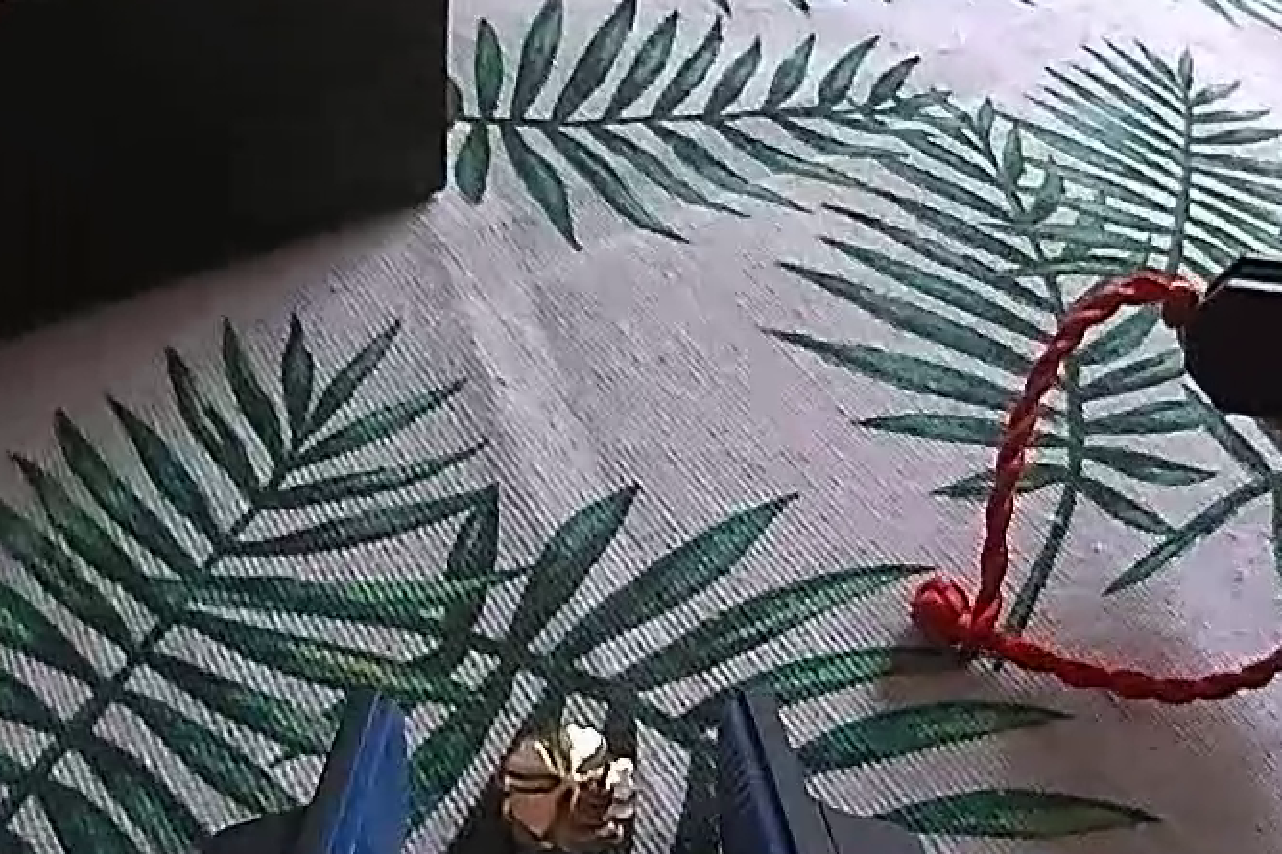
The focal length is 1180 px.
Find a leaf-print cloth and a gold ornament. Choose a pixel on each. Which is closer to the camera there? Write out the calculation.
Leaf-print cloth: at (711, 212), depth: about 19.6 cm
Gold ornament: at (570, 801), depth: about 12.4 cm
Depths: 12.4 < 19.6
Closer: gold ornament
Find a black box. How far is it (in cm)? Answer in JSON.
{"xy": [6, 160], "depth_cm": 14.5}
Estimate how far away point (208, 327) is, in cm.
17.2
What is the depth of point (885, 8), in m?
0.249
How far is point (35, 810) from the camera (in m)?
0.123
